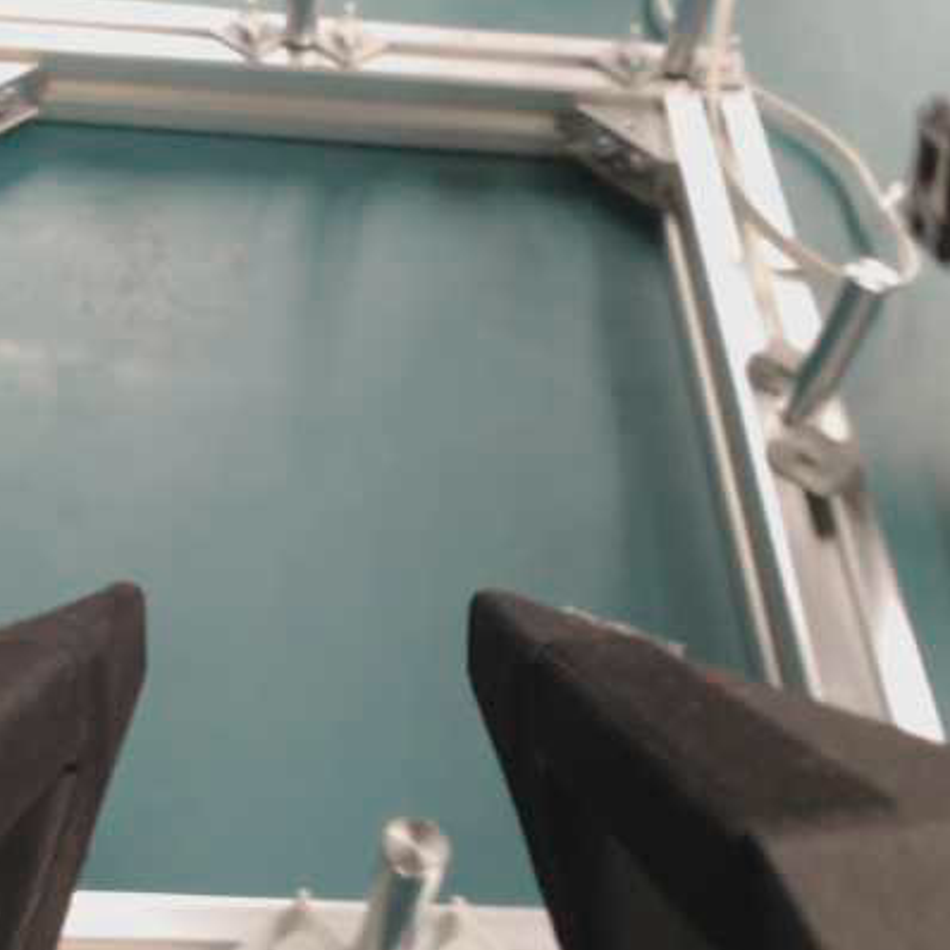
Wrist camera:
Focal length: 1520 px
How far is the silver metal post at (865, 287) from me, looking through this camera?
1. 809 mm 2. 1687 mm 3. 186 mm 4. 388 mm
4.
